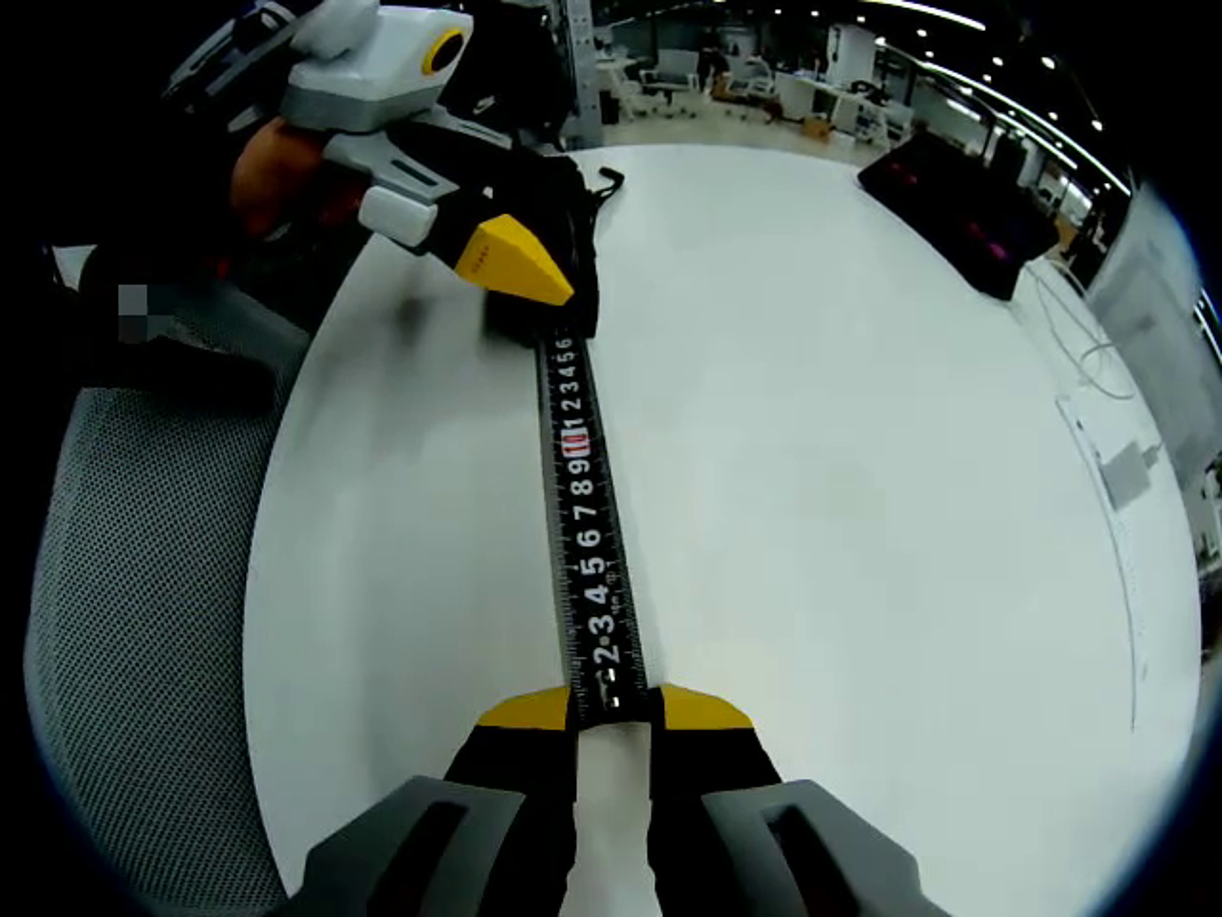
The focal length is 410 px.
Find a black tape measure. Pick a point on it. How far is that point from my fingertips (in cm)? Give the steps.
Where the fingertips would meet: at (626, 672), depth ≈ 12.5 cm
Black tape measure: at (596, 610), depth ≈ 11.8 cm
Forward = object depth - fingertip depth = 11.8 - 12.5 = -0.7 cm
Right of the fingertips ≈ -0.9 cm
Down from the fingertips ≈ -2.5 cm
Distance = sqrt(forward^2 + right^2 + down^2) = sqrt((-0.7)^2 + (-0.9)^2 + (-2.5)^2) = 2.7 cm
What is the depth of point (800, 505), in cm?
15.2
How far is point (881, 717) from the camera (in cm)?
11.3
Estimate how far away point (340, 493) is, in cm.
17.3
